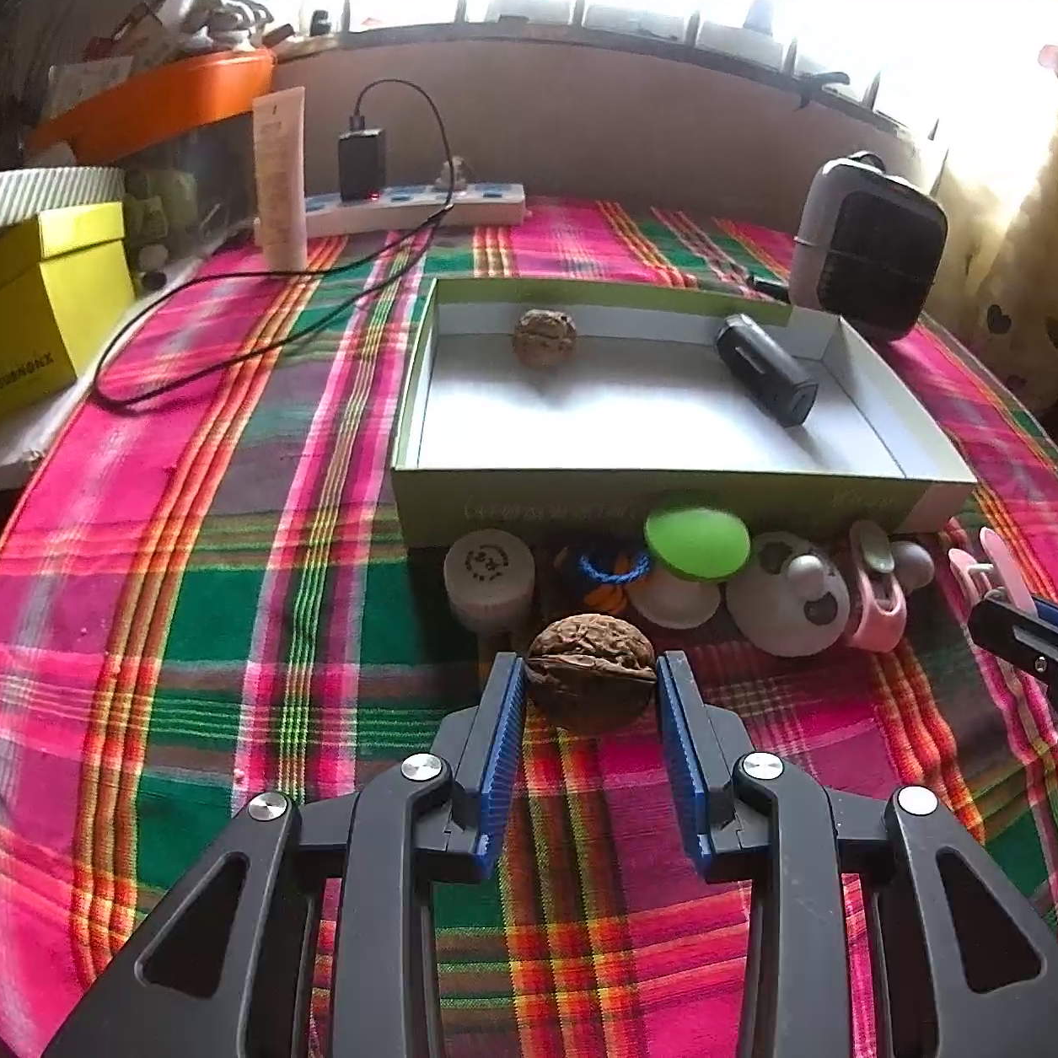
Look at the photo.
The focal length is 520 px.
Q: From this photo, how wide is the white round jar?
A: 2.6 centimeters
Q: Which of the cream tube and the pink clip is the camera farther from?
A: the cream tube
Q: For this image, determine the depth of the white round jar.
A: 14.8 centimeters
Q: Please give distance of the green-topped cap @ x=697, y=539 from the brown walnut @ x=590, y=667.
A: 5.8 centimeters
